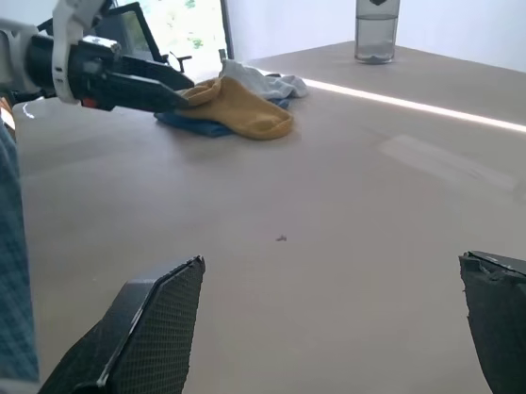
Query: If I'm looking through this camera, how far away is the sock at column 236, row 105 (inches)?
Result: 20 in
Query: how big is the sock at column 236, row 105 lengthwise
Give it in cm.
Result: 15 cm
